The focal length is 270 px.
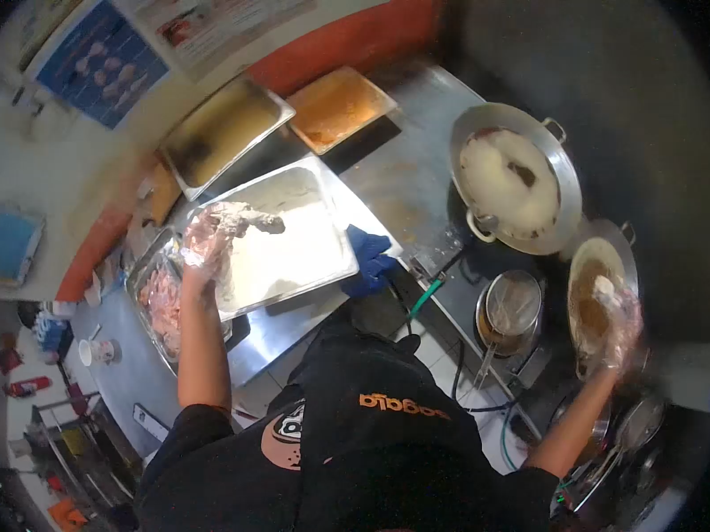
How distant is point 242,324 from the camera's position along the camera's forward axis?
2.093 ft

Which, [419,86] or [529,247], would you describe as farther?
[419,86]

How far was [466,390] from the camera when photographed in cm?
137.1

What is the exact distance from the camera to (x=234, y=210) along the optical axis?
31.7cm

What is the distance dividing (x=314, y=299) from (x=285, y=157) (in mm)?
372

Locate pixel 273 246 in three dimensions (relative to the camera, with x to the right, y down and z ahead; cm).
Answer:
(-19.6, -4.6, 64.0)

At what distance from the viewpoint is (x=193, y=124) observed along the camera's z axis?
609 mm

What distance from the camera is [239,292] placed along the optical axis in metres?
0.618

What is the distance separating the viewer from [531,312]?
2.479 feet

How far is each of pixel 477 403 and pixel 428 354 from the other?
0.437 m

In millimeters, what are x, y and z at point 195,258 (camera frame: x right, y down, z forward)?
(-205, -10, 307)

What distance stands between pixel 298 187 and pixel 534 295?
2.612ft

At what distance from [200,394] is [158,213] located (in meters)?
0.587

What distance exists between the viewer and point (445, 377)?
1.407 meters

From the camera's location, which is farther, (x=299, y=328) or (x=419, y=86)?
(x=419, y=86)

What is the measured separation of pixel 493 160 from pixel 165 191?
97.7 cm

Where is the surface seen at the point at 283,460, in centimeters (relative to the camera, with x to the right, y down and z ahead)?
(-5.9, 16.8, 18.3)

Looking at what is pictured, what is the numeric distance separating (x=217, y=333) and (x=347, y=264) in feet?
0.880

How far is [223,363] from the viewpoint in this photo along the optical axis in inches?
15.36

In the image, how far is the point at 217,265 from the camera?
32.6 centimetres
